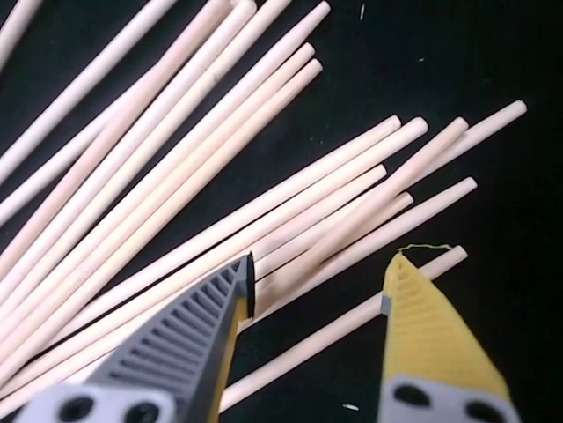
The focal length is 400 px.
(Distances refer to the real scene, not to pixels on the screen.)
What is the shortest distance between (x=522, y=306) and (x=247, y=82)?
0.115 meters

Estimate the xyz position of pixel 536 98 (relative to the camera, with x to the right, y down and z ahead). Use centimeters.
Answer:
(8.2, -3.4, 12.5)

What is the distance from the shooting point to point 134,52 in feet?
0.454

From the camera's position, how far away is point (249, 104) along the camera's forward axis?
0.134 meters

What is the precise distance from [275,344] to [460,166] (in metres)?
0.084

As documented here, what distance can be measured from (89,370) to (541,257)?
0.157 m

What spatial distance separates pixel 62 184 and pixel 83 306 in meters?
0.044

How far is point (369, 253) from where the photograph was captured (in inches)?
5.15

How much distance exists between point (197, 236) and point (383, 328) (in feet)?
0.227

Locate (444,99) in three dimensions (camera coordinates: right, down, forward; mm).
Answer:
(55, -34, 128)

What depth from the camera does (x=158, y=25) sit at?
0.137 metres

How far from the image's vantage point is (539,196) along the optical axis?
0.126 metres

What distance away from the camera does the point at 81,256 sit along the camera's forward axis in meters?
0.144

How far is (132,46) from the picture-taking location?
13.8cm

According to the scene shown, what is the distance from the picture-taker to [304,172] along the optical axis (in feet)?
0.436

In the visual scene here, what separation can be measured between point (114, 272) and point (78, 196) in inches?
1.17

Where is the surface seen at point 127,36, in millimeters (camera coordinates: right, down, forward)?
(-49, -58, 137)

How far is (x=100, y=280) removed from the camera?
142 mm
